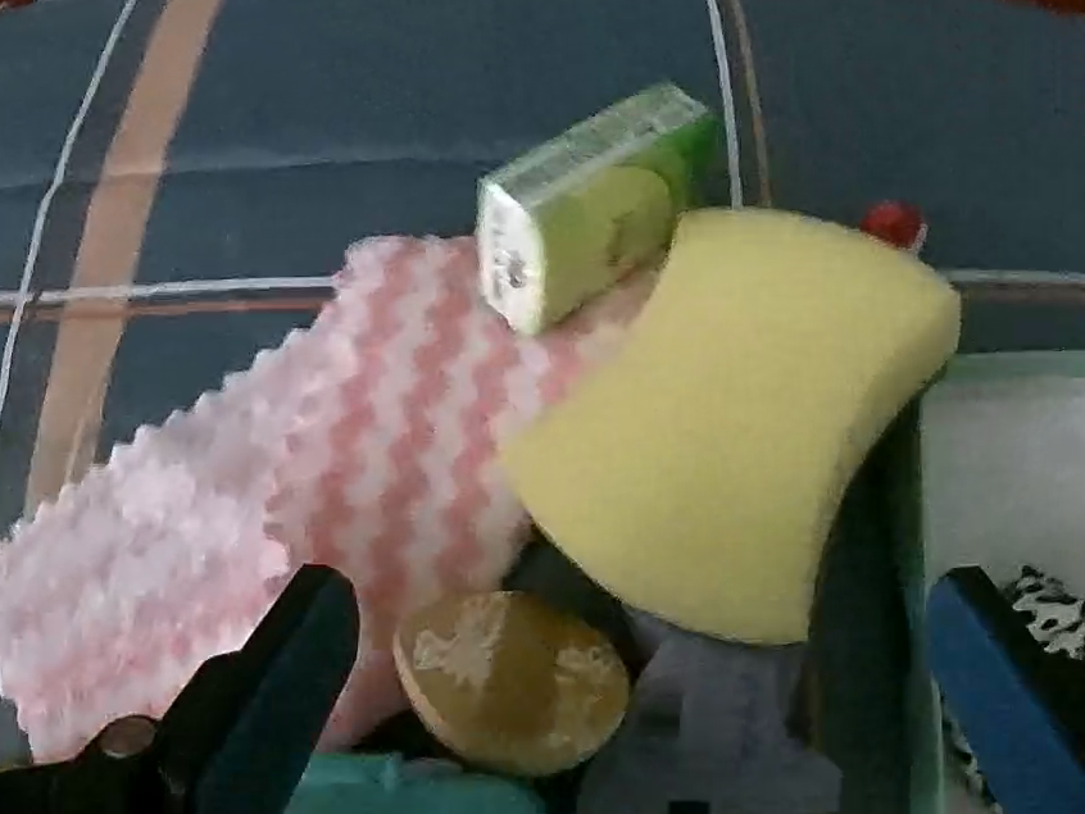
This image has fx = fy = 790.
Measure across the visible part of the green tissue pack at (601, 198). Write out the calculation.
Actual size ≈ 7.5 cm
Edges: (479, 278), (720, 122)
Size in the image = √((720 − 479)² + (278 − 122)²) = 287 px
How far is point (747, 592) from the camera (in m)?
0.16
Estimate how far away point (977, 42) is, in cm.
29.0
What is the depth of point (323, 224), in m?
0.22
